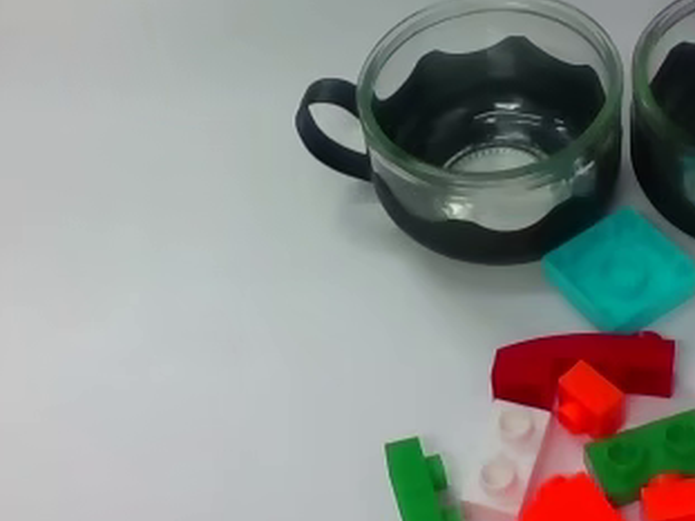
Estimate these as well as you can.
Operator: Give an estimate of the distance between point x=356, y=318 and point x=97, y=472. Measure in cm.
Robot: 8.4 cm.
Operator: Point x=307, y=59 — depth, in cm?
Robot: 46.4 cm.
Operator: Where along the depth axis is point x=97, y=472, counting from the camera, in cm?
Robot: 37.6 cm.
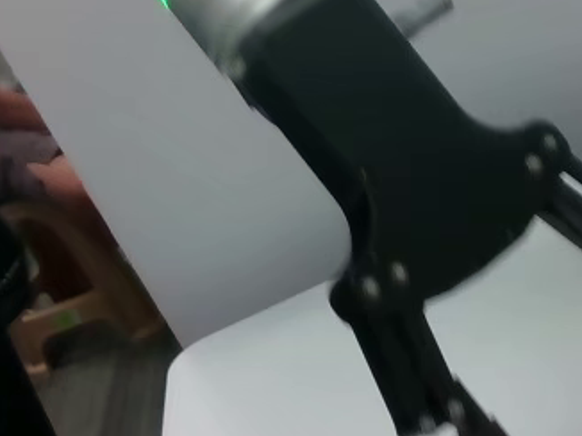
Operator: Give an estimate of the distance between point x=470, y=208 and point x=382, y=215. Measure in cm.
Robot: 3.1 cm.
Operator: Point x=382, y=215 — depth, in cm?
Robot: 35.0 cm.
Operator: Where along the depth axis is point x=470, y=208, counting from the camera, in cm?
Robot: 35.7 cm.
